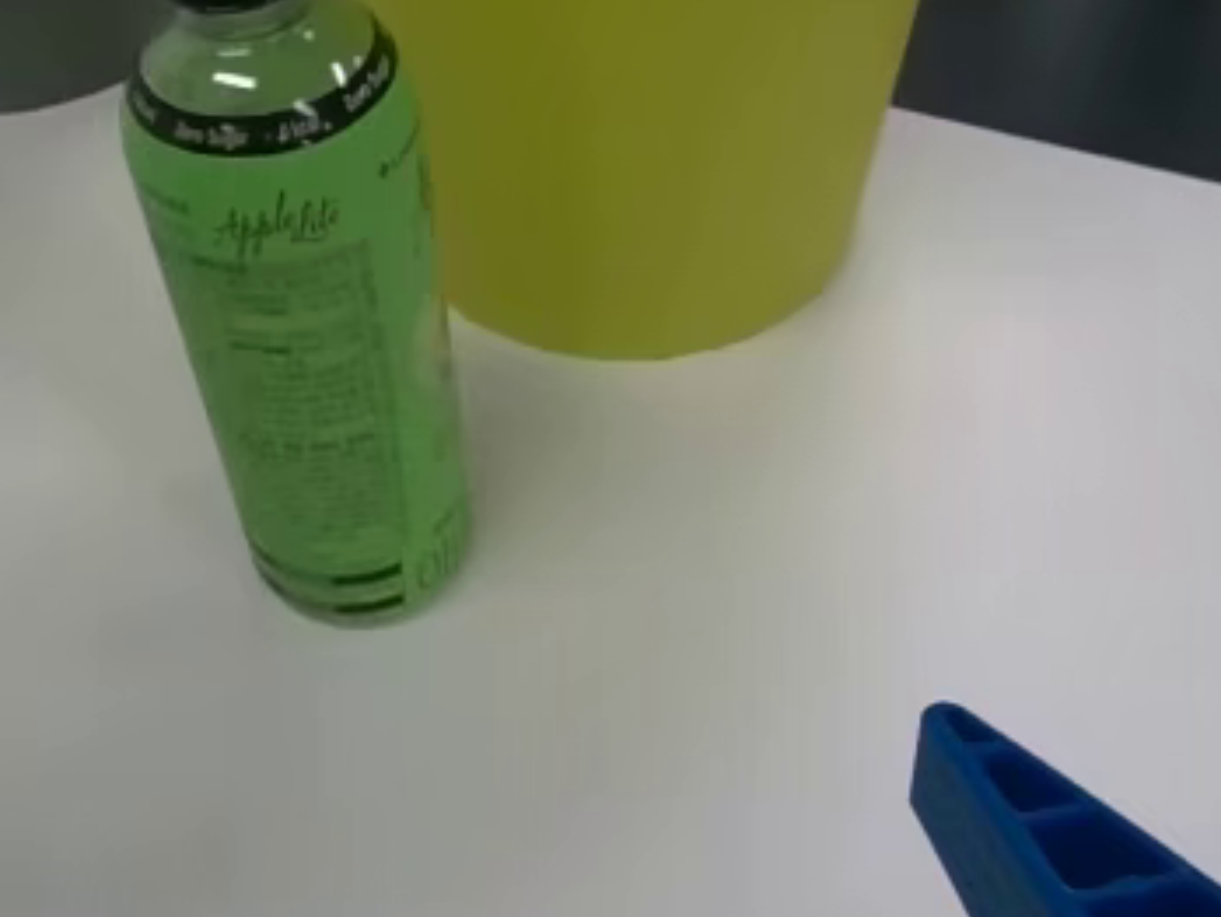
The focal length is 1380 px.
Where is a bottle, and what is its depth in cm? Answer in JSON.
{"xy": [274, 159], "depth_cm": 26.5}
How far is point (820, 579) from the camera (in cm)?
37.0
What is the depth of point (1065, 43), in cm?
172.8
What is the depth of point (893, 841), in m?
0.317
